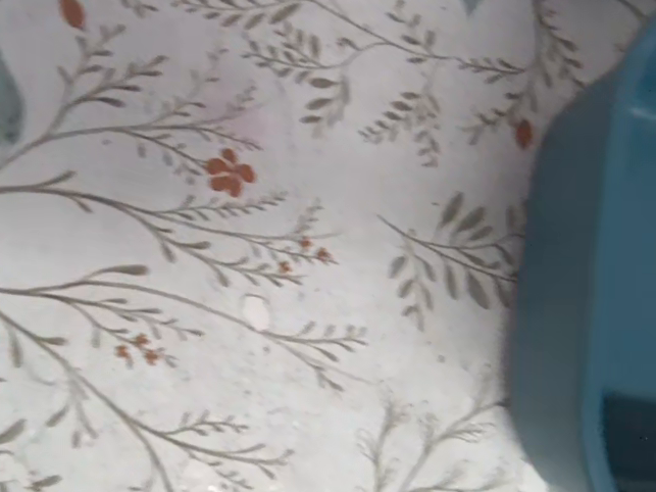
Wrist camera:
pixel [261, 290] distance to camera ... 22.5 centimeters.
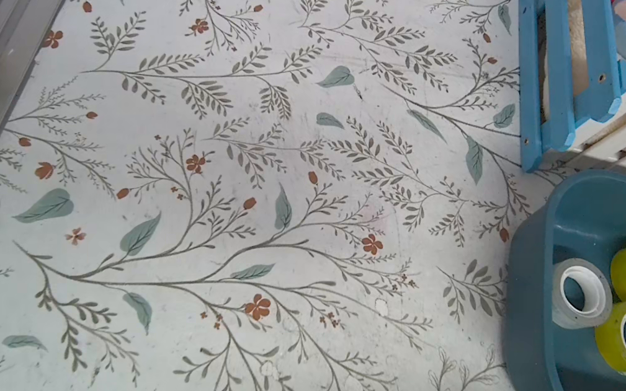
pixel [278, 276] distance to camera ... 28.3 centimeters.
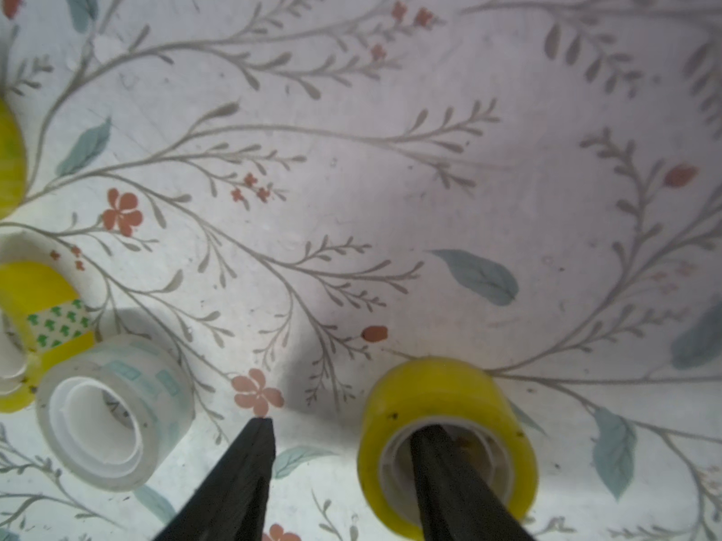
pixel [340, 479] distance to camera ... 11.2 centimeters.
